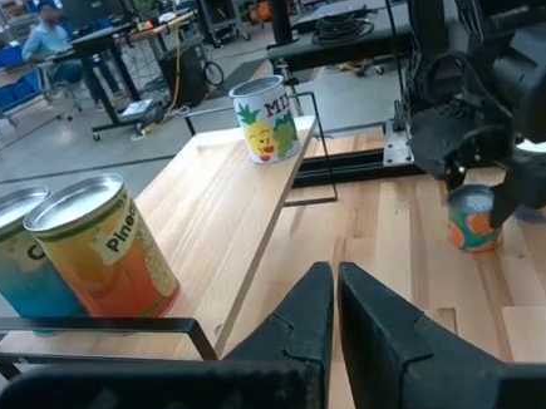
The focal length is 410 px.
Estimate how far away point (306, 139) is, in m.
0.511
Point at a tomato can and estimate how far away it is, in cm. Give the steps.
Pixel: (471, 200)
Opposite edges: (473, 184), (475, 251)
Span in the image = √((475 - 473)² + (251 - 184)²) = 67 px
Physical span ≈ 8.0 cm
Distance = focal length × physical span / span in the image = 410 × 8.0 / 67 = 49.0 cm
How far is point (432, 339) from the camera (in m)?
0.064
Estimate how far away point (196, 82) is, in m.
4.166
